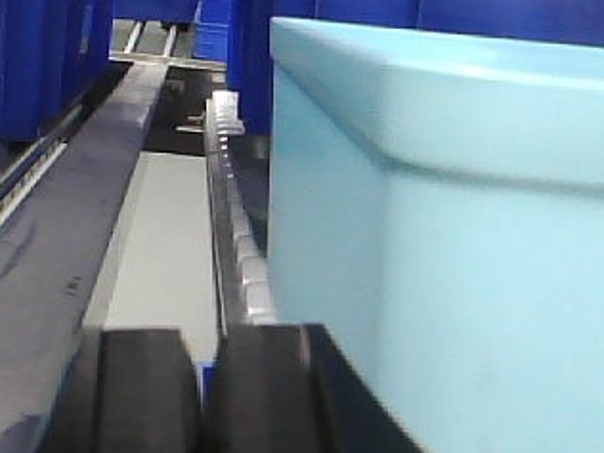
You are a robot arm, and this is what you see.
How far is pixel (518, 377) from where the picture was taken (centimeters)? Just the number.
19.5
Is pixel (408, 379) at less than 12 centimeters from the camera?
No
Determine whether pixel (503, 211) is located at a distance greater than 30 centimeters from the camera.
No
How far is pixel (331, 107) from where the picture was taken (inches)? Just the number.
9.6
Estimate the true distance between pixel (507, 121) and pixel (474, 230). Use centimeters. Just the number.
2.2
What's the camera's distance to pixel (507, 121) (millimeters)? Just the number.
176
